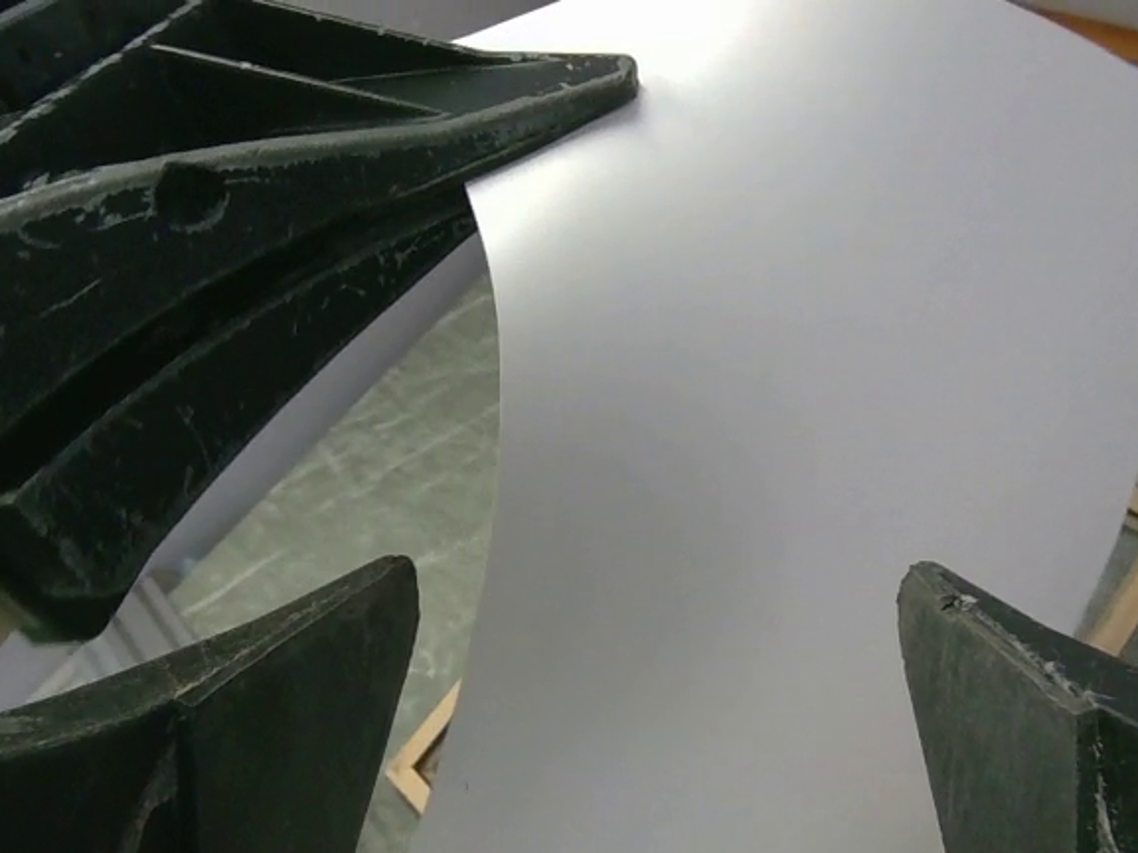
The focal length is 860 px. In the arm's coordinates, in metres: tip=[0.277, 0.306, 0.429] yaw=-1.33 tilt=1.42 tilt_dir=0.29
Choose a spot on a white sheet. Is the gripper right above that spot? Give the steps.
White sheet: at (832, 261)
Where the gripper would land: (656, 577)
Gap right in the image ≈ 0.037 m
Gap up in the image ≈ 0.057 m
Image right, in the arm's axes = (cos(yaw), sin(yaw)) = (cos(-1.33), sin(-1.33)) = (0.238, -0.971)
Image up, in the arm's axes = (-sin(yaw), cos(yaw)) = (0.971, 0.238)
Move = gap right * image right + gap up * image up = 0.037 * (0.238, -0.971) + 0.057 * (0.971, 0.238) = (0.064, -0.022) m
Goal = tip + move = (0.277, 0.306) + (0.064, -0.022) = (0.341, 0.284) m
Length of the move = sqrt(0.064^2 + (-0.022)^2) = 0.068 m
Lined up (within 0.02 m)? 0.068 >= 0.02, so no
